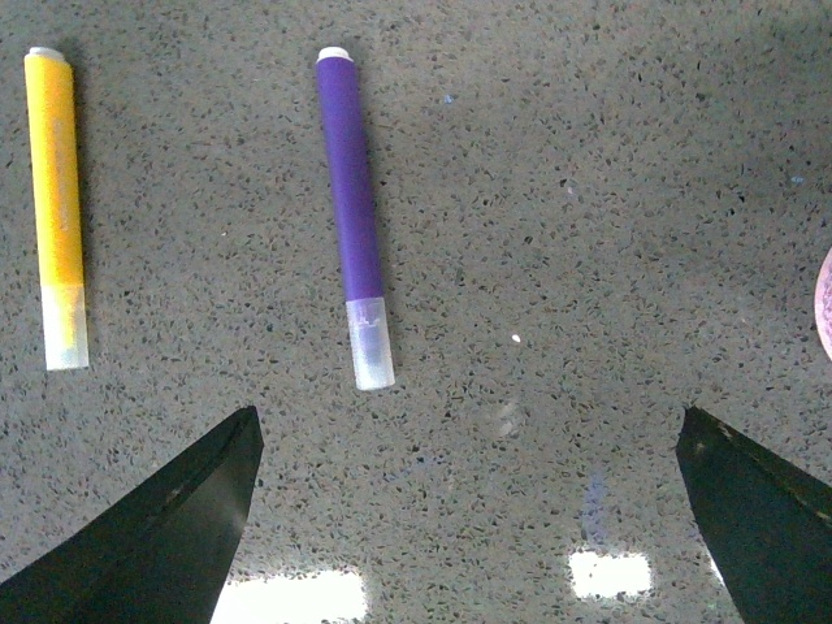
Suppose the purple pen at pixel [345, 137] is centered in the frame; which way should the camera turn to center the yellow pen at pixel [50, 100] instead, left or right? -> left
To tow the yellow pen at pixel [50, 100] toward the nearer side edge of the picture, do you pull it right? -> no
